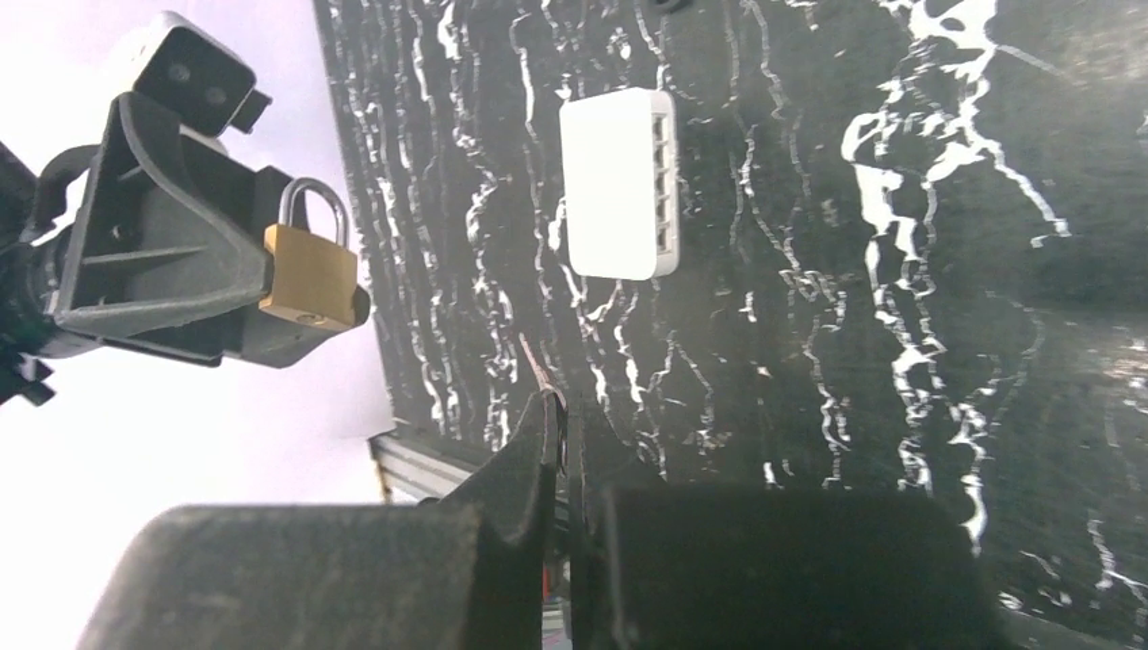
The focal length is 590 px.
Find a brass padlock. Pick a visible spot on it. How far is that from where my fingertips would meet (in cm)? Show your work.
Where the fingertips would meet: at (543, 400), depth ≈ 14.9 cm
Brass padlock: at (309, 298), depth ≈ 20.9 cm
Forward = object depth − fingertip depth = 20.9 − 14.9 = 6.0 cm
Right of the fingertips ≈ -8.7 cm
Down from the fingertips ≈ -2.9 cm
Straight-line distance = √(forward² + right² + down²) = √(6.0² + (-8.7)² + (-2.9)²) = 11.0 cm
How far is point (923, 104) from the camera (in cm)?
23.3
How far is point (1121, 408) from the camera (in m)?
0.21
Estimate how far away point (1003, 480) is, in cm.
23.8
